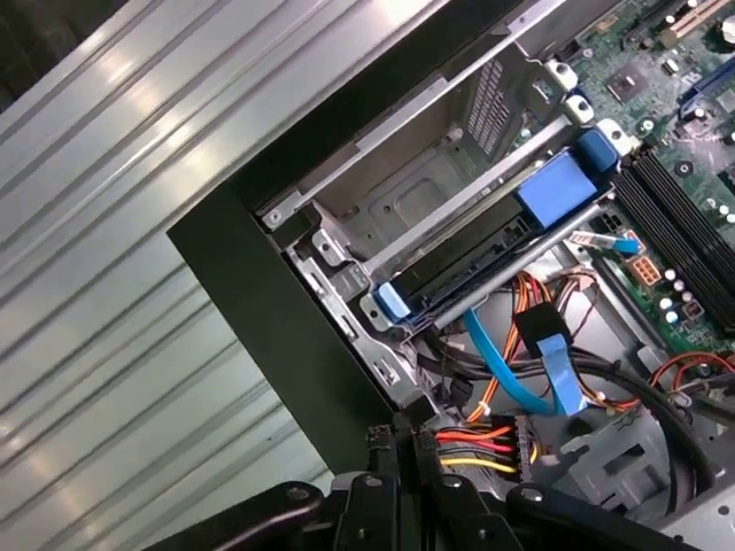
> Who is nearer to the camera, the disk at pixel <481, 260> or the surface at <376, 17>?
the disk at pixel <481, 260>
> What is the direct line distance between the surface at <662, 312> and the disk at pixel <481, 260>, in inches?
7.7 in
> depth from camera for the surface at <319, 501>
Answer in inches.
4.1 in
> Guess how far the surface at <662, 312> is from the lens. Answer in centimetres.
31.2 cm
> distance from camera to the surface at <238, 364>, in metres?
0.368 m
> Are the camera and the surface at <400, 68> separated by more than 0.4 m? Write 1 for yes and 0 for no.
0
